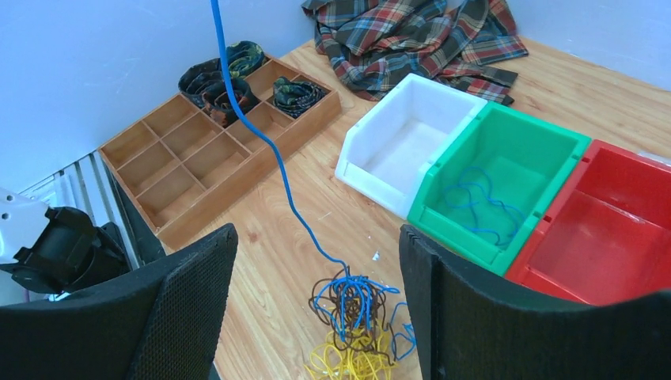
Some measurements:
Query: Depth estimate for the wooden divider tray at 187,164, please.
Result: 52.8 cm
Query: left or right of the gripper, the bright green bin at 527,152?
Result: right
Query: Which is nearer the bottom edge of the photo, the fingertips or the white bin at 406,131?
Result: the fingertips
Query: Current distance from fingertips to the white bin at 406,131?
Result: 41.4 cm
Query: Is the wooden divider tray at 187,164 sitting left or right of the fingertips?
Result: left
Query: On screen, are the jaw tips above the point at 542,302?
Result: yes
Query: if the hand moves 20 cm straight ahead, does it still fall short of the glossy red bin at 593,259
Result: no
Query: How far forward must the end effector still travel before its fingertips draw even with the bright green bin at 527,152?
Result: 23.3 cm
